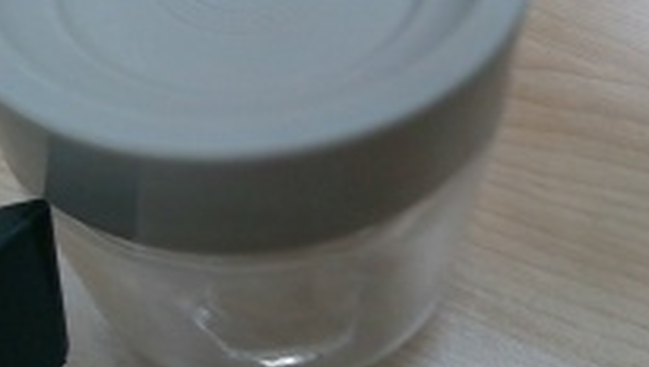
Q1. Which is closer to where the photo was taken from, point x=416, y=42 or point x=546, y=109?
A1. Point x=416, y=42

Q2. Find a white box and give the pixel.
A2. Not in the image

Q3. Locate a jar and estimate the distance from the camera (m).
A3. x=251, y=121, 0.074 metres

